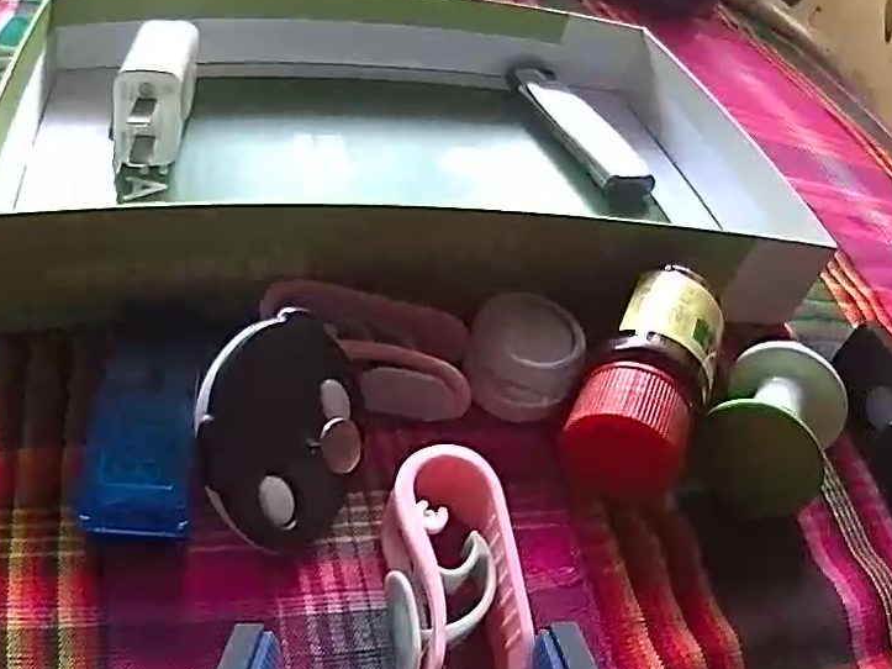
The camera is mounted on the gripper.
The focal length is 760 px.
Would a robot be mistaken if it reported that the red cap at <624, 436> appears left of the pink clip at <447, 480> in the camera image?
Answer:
yes
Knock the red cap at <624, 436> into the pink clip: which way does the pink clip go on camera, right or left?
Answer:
left
